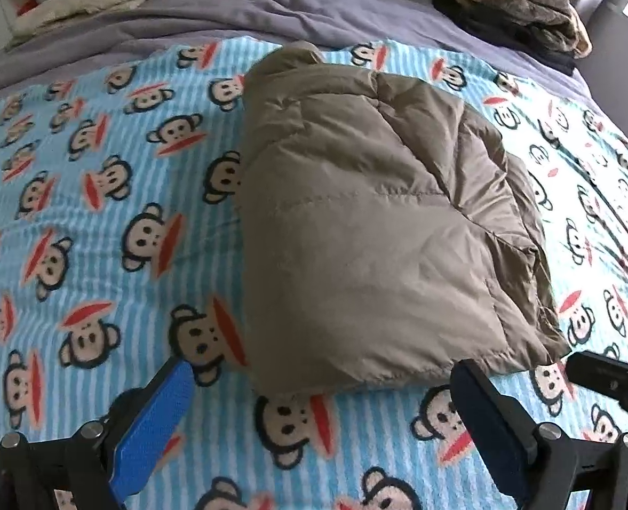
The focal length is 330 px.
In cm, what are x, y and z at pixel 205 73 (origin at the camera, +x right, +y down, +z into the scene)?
(-17.8, -29.8, 46.0)

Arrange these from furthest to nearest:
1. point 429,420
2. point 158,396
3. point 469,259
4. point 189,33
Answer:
point 189,33
point 429,420
point 469,259
point 158,396

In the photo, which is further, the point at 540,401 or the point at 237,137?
the point at 237,137

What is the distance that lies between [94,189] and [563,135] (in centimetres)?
83.6

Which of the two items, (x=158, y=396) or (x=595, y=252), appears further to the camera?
(x=595, y=252)

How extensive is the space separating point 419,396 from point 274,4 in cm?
78.1

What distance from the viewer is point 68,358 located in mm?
251

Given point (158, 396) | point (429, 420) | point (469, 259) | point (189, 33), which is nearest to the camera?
point (158, 396)

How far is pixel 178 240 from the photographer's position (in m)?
0.331

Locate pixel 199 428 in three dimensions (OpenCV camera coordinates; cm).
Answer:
(-10.1, 15.0, 24.6)

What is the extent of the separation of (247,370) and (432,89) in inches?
12.54

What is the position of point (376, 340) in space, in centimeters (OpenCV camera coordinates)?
(3.8, 5.2, 19.2)

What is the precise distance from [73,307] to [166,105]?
0.311m

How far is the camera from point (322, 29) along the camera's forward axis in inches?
20.67

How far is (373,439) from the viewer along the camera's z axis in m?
0.257

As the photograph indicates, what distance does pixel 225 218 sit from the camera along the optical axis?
34.9 cm

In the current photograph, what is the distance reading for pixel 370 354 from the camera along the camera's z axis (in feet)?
0.621

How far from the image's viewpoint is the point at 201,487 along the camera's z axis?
0.218 m

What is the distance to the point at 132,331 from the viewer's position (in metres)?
0.279

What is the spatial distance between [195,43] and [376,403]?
2.097ft

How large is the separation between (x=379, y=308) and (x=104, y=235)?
31.0 cm

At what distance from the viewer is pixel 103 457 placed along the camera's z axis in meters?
0.058

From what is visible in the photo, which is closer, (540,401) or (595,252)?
(540,401)
